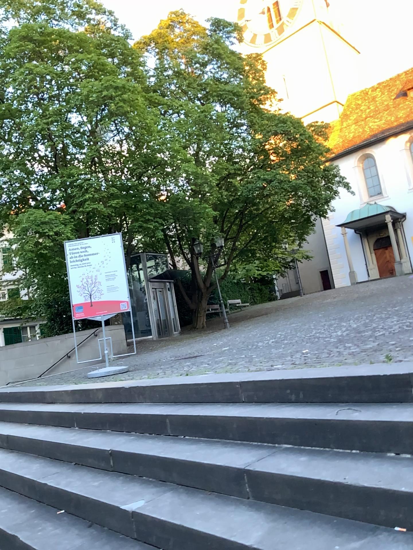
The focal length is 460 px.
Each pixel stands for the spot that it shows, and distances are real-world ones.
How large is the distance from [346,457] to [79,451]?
7.22 ft

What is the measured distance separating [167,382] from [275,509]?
1894 mm

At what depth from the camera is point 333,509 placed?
1.83m

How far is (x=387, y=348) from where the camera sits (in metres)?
3.74

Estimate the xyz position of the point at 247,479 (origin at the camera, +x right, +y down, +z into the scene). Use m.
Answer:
(0.20, 1.00, 2.18)

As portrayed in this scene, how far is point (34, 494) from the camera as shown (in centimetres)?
318

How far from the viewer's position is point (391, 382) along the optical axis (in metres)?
2.32

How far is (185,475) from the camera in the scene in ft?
8.25

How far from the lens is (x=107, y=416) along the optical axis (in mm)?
3812

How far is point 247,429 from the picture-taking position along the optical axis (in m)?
2.60

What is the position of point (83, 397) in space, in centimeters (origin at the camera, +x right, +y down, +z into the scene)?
(-117, 123, 438)

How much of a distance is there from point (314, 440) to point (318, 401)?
1.01 ft

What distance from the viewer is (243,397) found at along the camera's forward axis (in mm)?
3010

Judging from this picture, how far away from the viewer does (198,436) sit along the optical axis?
9.40ft

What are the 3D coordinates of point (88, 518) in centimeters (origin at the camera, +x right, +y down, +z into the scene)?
(-69, 147, 269)
